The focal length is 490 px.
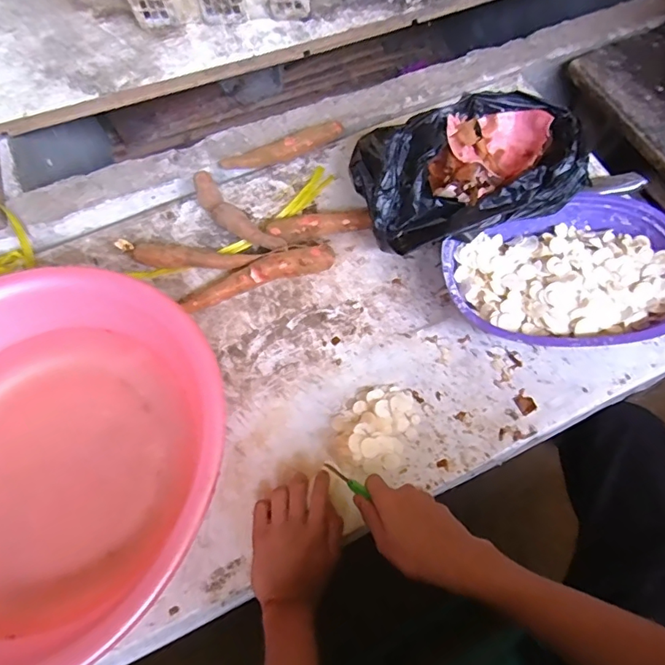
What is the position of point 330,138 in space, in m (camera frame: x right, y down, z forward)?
(-0.002, -0.308, 0.781)

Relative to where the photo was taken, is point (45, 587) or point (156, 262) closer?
point (45, 587)

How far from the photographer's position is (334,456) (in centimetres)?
57.2

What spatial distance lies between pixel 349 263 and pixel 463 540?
399 millimetres

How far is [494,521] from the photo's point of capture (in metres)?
1.03

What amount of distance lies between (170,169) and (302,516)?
570 mm

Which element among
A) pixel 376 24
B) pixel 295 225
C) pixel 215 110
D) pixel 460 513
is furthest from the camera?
pixel 215 110

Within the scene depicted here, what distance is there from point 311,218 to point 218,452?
35.6 cm

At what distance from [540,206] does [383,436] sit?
0.35m

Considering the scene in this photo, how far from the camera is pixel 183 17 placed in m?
0.88

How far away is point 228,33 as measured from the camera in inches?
34.43

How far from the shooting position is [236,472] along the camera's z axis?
576mm

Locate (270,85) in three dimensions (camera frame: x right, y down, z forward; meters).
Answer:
(-0.201, -0.814, 1.635)

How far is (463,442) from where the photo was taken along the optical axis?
1.879 ft

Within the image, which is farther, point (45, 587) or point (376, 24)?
point (376, 24)

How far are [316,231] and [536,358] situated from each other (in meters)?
0.34

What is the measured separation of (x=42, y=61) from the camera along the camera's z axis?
2.807 ft

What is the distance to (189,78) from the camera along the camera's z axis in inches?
33.19

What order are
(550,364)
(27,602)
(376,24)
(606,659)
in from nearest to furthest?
(606,659) < (27,602) < (550,364) < (376,24)

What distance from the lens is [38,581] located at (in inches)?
21.02

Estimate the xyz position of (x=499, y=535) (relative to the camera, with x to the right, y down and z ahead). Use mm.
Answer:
(359, 435, 1028)

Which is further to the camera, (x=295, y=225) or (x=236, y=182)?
(x=236, y=182)

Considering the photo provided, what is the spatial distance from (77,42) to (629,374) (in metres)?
1.02
